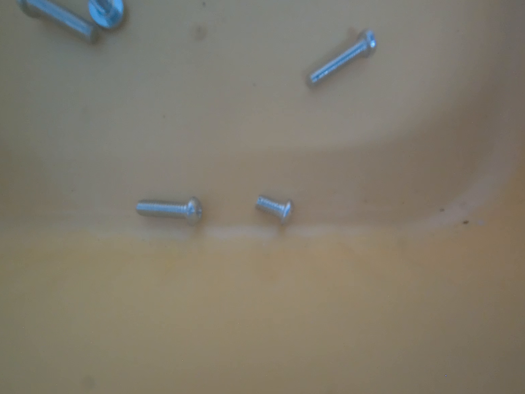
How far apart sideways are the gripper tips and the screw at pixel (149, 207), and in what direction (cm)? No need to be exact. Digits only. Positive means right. -3
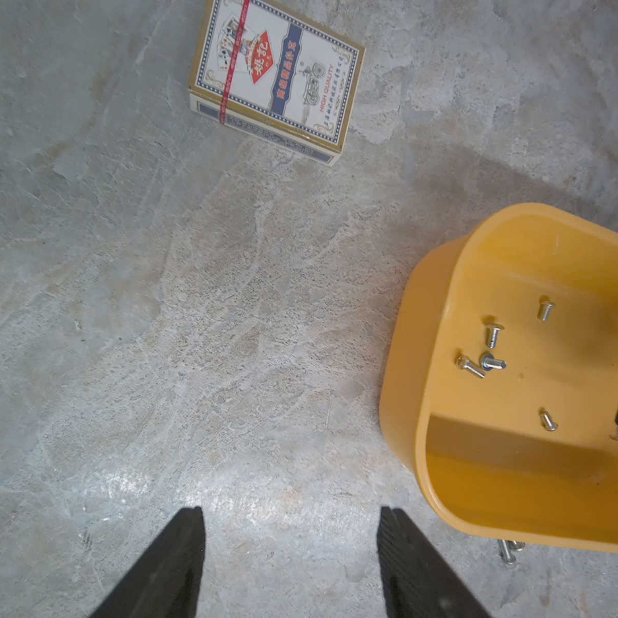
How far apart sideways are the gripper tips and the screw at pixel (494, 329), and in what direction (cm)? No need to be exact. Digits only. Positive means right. +14
